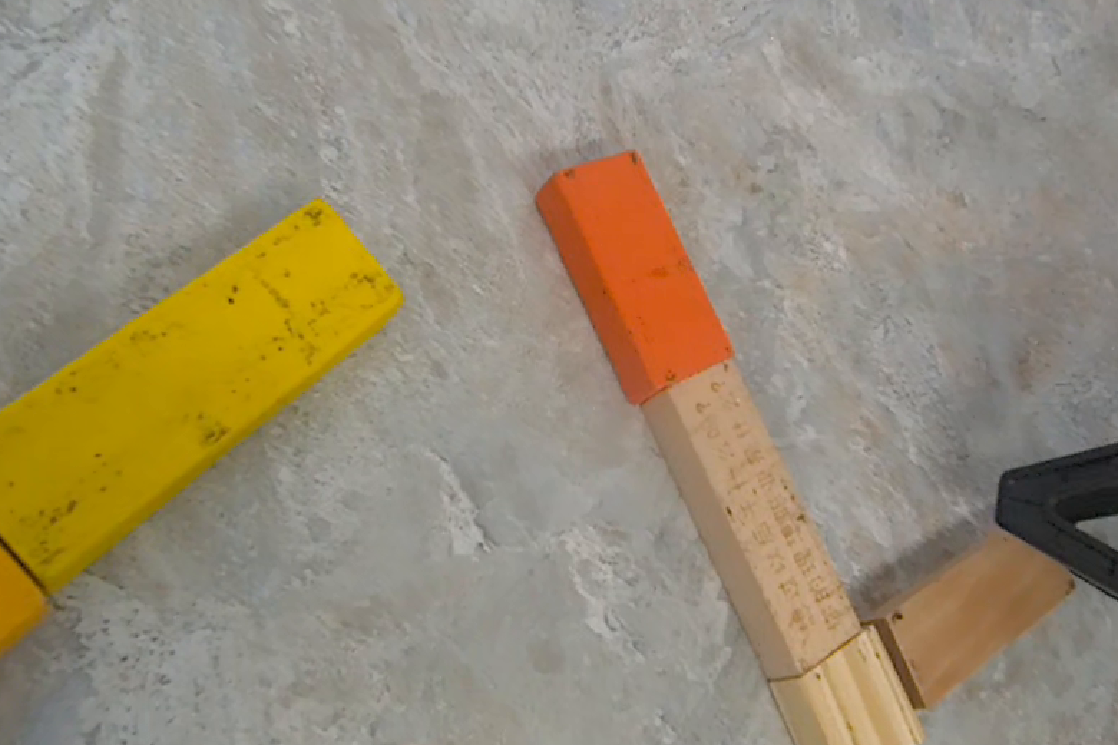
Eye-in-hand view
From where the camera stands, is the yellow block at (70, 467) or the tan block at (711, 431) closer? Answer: The yellow block is closer.
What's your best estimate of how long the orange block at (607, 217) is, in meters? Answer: close to 0.059 meters
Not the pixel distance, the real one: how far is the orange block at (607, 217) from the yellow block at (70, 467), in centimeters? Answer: Roughly 13.6 centimeters in a straight line.
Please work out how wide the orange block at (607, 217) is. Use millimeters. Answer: Looks like 30 millimeters.
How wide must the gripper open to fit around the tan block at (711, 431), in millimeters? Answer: Looks like 28 millimeters.
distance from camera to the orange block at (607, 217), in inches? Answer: 10.0 inches or so.
